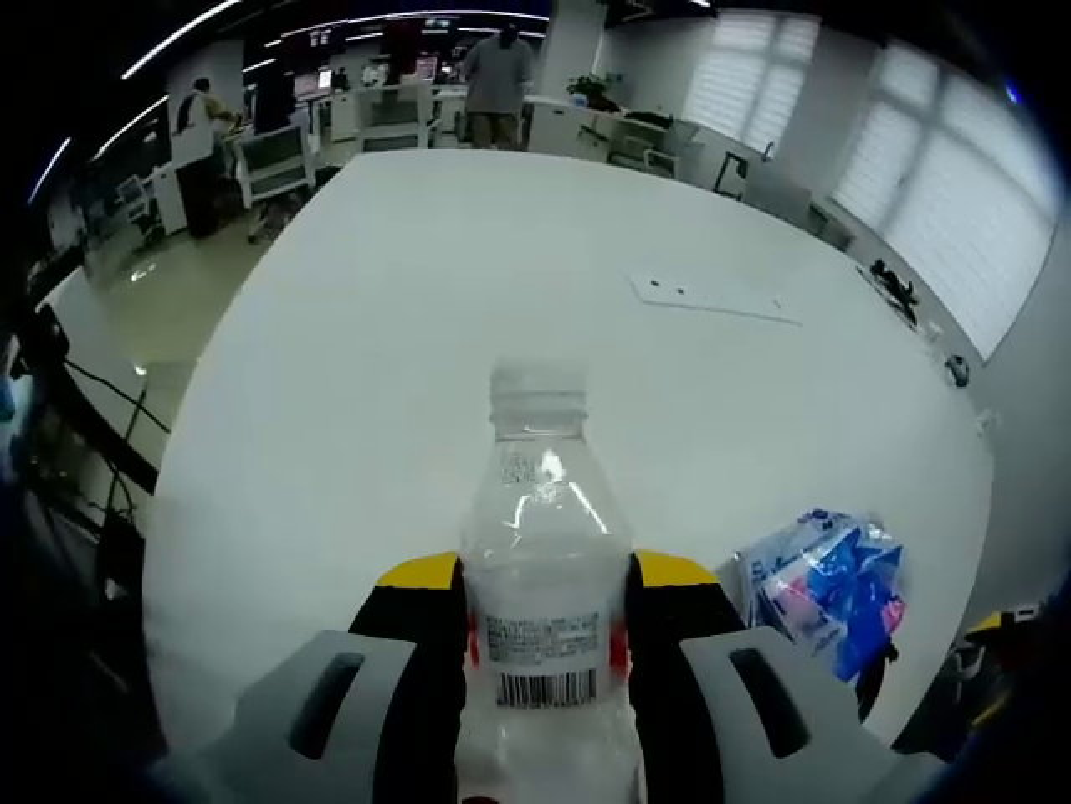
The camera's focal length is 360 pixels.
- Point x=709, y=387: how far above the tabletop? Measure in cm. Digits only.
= 0
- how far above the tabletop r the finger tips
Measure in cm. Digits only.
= 8
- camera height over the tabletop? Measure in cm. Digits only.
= 20
